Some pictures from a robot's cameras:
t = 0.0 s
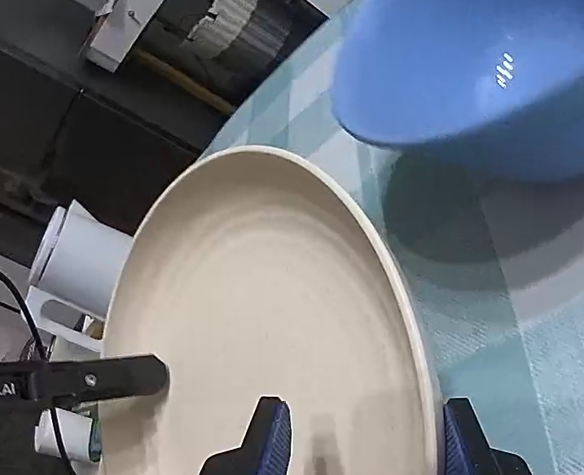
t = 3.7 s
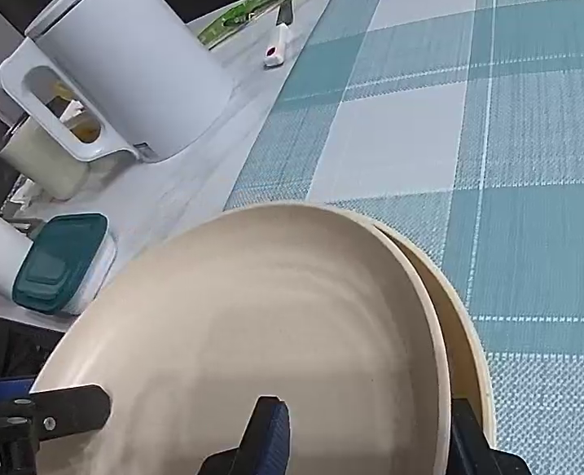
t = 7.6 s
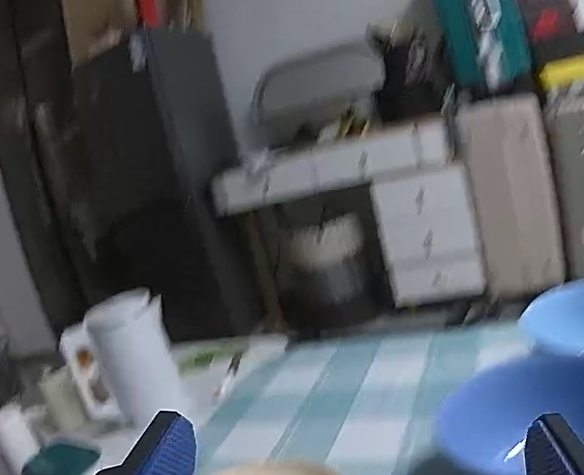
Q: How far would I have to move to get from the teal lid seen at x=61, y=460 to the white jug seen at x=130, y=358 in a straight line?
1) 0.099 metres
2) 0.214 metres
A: 2) 0.214 metres
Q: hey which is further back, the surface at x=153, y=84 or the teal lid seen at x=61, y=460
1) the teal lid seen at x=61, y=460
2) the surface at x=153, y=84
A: 2) the surface at x=153, y=84
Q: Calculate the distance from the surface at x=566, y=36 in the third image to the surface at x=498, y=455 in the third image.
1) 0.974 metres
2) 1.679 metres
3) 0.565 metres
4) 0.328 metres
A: 2) 1.679 metres
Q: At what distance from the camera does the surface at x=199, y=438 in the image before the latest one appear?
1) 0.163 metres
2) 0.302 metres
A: 1) 0.163 metres
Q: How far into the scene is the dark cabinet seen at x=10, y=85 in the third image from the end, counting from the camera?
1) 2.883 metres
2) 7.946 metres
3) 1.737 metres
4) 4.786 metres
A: 3) 1.737 metres
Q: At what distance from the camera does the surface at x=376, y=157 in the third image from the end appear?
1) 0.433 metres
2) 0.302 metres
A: 2) 0.302 metres
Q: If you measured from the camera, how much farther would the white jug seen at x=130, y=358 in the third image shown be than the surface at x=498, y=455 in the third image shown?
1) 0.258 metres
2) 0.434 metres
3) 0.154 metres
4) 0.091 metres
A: 2) 0.434 metres
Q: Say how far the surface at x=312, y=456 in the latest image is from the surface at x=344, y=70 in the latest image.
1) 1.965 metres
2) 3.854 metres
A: 1) 1.965 metres
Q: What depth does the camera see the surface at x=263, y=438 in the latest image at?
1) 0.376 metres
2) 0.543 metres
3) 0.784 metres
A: 2) 0.543 metres
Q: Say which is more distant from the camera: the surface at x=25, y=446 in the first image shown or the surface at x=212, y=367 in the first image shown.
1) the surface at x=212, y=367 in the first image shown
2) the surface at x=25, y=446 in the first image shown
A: 2) the surface at x=25, y=446 in the first image shown
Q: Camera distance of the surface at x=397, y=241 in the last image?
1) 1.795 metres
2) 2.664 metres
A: 1) 1.795 metres
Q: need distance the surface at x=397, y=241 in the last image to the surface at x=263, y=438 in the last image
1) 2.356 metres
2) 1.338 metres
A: 2) 1.338 metres
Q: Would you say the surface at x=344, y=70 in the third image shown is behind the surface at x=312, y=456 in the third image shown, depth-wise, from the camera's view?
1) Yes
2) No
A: 1) Yes
